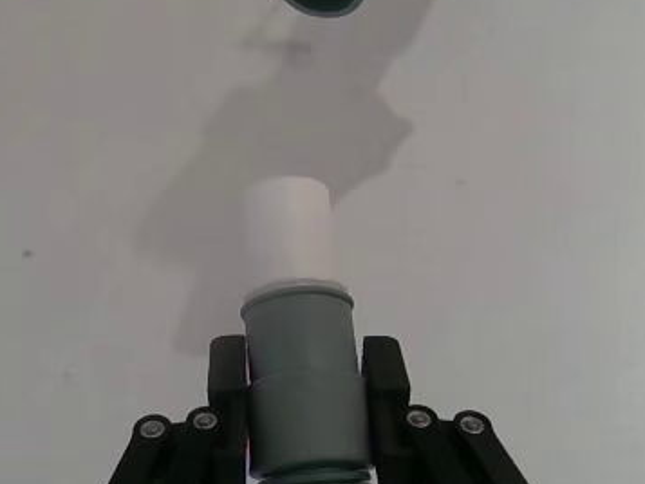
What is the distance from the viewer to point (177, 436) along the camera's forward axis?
14.7 cm

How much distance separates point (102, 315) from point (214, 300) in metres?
0.060

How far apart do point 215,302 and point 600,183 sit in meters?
0.204

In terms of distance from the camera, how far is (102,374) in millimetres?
346

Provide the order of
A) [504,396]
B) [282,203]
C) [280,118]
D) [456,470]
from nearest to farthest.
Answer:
1. [456,470]
2. [282,203]
3. [504,396]
4. [280,118]

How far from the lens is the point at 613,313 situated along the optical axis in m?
0.333

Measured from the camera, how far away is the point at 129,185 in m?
0.411

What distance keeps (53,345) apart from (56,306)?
0.023m

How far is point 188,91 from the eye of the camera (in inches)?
17.65

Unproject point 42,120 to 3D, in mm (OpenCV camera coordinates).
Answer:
(-179, -78, 448)

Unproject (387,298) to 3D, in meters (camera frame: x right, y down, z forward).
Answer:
(0.032, 0.028, 0.351)

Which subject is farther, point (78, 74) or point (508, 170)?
point (78, 74)

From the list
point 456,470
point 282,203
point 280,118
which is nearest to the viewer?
point 456,470

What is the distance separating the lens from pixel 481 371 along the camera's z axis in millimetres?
327

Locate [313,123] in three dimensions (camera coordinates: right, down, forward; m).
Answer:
(-0.006, -0.069, 0.420)

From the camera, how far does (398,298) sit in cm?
35.1

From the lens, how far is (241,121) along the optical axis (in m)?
0.429

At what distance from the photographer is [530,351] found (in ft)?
1.081

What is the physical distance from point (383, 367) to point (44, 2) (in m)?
0.462

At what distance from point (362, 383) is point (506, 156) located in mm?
255

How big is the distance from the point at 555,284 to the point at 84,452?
0.238m

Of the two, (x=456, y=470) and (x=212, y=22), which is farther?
(x=212, y=22)
